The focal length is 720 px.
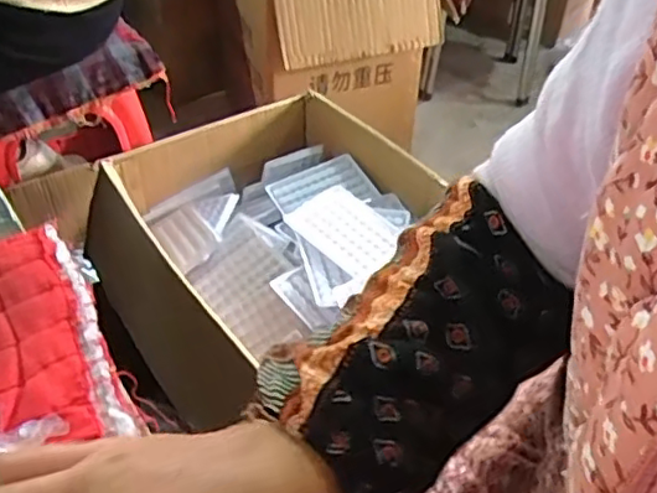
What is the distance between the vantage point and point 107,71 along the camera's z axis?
1.194 m

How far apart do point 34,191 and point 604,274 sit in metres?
1.154

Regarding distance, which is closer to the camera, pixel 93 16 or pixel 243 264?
pixel 243 264

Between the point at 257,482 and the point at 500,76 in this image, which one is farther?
the point at 500,76

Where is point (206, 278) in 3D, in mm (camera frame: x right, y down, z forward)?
(-145, 38, 855)

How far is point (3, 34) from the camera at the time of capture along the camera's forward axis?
108.0 cm

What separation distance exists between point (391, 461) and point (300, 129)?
0.813 m

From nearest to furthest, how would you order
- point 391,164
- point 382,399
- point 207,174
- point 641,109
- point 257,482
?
point 641,109, point 257,482, point 382,399, point 207,174, point 391,164

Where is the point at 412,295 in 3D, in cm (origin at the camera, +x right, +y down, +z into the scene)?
(3.9, 2.3, 33.3)

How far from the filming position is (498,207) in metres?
0.357

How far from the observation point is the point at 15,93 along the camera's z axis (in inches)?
45.07

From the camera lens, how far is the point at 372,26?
57.61 inches

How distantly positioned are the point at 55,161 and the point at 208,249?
0.633 metres

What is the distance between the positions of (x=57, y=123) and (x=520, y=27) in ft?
4.653

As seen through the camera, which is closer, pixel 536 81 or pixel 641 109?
pixel 641 109

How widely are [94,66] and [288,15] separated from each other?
406 mm

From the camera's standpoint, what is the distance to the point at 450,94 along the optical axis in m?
2.069

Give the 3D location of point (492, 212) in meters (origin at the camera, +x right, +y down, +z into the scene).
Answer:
(0.081, -0.017, 0.356)

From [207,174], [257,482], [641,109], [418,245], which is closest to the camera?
[641,109]

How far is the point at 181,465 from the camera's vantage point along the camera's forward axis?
0.263 meters

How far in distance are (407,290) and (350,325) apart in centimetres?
3.3

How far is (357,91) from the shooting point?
5.316 feet

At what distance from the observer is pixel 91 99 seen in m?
1.186
